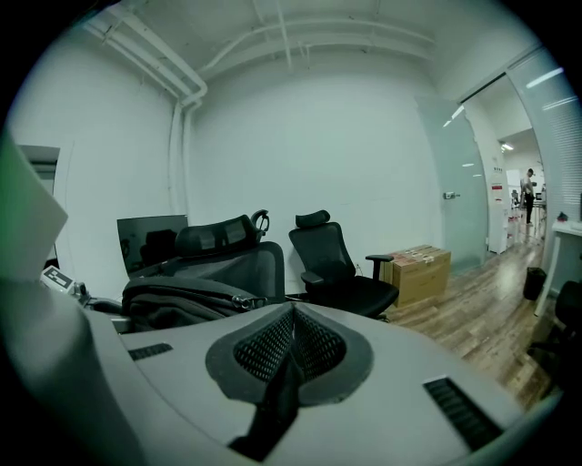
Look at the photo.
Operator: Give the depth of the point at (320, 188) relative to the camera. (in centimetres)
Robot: Somewhere near 142.3 centimetres.
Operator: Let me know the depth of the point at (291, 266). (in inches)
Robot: I'd estimate 61.3 inches.
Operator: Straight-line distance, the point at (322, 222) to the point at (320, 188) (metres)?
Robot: Close to 0.368 metres.
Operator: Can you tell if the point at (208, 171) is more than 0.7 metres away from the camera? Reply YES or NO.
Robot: YES
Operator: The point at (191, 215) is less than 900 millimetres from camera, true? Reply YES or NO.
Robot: NO
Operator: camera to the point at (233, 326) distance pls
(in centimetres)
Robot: 7.1 centimetres.
